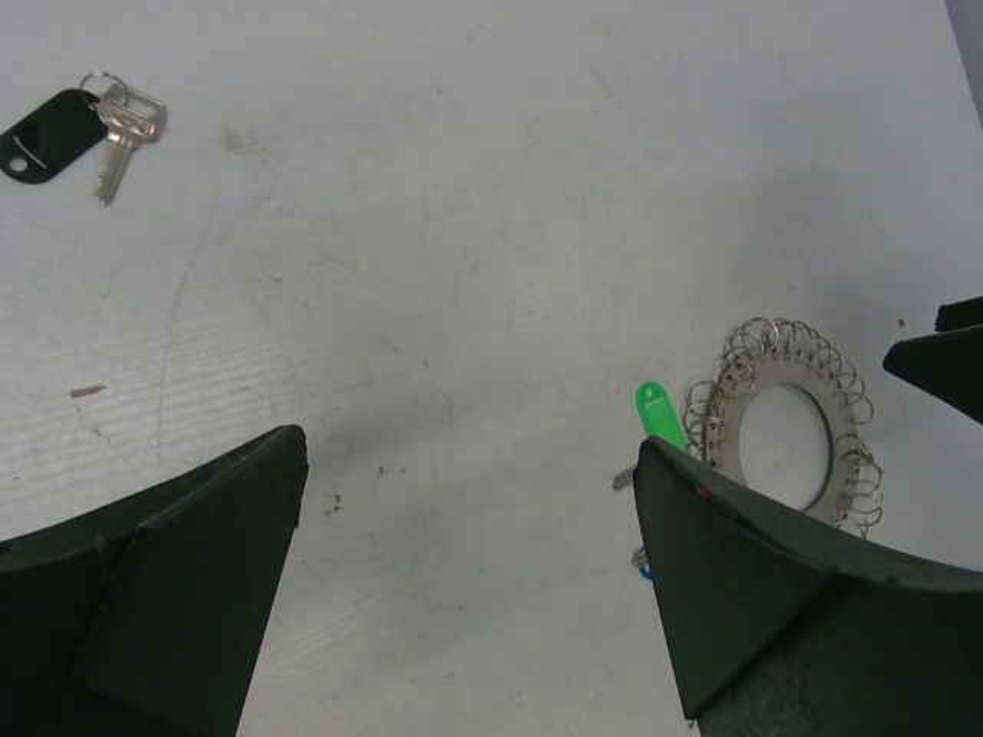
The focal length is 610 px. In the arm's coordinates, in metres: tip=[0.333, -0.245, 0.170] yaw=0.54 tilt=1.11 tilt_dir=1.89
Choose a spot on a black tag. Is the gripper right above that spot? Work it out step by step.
Black tag: pixel (63, 129)
Going straight down, the gripper lands at: (350, 460)
Error right in the picture ≈ -0.129 m
Error up in the picture ≈ 0.133 m
Picture right, in the arm's axes = (cos(yaw), sin(yaw)) = (cos(0.54), sin(0.54)) = (0.858, 0.514)
Picture up, in the arm's axes = (-sin(yaw), cos(yaw)) = (-0.514, 0.858)
Move = error right × picture right + error up × picture up = -0.129 × (0.858, 0.514) + 0.133 × (-0.514, 0.858) = (-0.179, 0.048) m
Goal = tip + move = (0.333, -0.245) + (-0.179, 0.048) = (0.154, -0.197) m
Length of the move = √((-0.179)² + 0.048²) = 0.185 m
Lined up (within 0.02 m)? 0.185 ≥ 0.02, so no
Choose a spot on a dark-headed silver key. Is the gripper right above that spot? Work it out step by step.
Dark-headed silver key: pixel (134, 118)
Going straight down, the gripper lands at: (350, 460)
Error right in the picture ≈ -0.104 m
Error up in the picture ≈ 0.145 m
Picture right, in the arm's axes = (cos(yaw), sin(yaw)) = (cos(0.54), sin(0.54)) = (0.858, 0.514)
Picture up, in the arm's axes = (-sin(yaw), cos(yaw)) = (-0.514, 0.858)
Move = error right × picture right + error up × picture up = -0.104 × (0.858, 0.514) + 0.145 × (-0.514, 0.858) = (-0.164, 0.071) m
Goal = tip + move = (0.333, -0.245) + (-0.164, 0.071) = (0.169, -0.174) m
Length of the move = √((-0.164)² + 0.071²) = 0.179 m
Lined up (within 0.02 m)? 0.179 ≥ 0.02, so no
